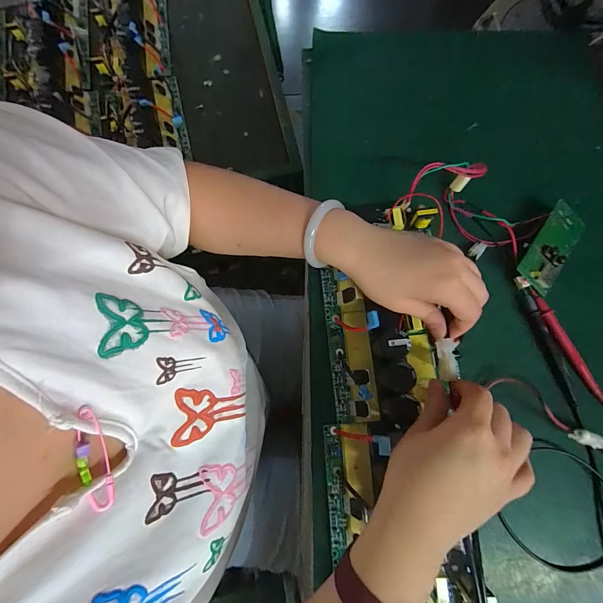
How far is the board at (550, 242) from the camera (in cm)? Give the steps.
Edge pixels: (572, 210), (529, 283)
True size ≈ 9.7 cm
Size in pixels = √((572 - 529)² + (283 - 210)²) = 85 px
Focal length ≈ 310 px
Depth = focal length · true size / size in pixels = 310 · 9.7 / 85 = 35.4 cm
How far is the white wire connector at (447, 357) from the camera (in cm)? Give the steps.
Edge pixels: (446, 338), (450, 382)
True size ≈ 4.0 cm
Size in pixels = √((450 - 446)² + (382 - 338)²) = 44 px
Depth = focal length · true size / size in pixels = 310 · 4.0 / 44 = 28.2 cm
